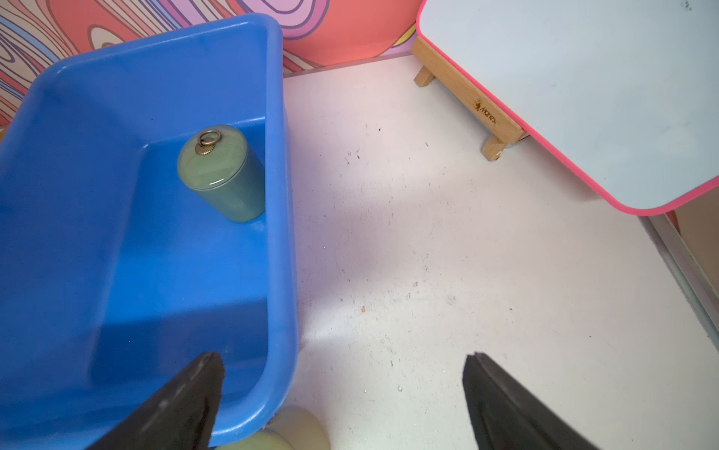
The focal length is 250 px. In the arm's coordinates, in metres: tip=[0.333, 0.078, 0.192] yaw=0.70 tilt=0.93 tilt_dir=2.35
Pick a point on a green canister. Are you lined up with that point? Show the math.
Green canister: pixel (221, 169)
Spot straight below the gripper: (368, 362)
Gap right in the picture ≈ -0.148 m
Gap up in the picture ≈ 0.168 m
Picture right, in the arm's axes = (cos(yaw), sin(yaw)) = (cos(0.70), sin(0.70)) = (0.765, 0.644)
Picture up, in the arm's axes = (-sin(yaw), cos(yaw)) = (-0.644, 0.765)
Move = gap right × picture right + gap up × picture up = -0.148 × (0.765, 0.644) + 0.168 × (-0.644, 0.765) = (-0.221, 0.033) m
Target = tip + move = (0.333, 0.078) + (-0.221, 0.033) = (0.112, 0.111) m
Distance to move = √((-0.221)² + 0.033²) = 0.223 m
Lined up (within 0.02 m)? 0.223 ≥ 0.02, so no
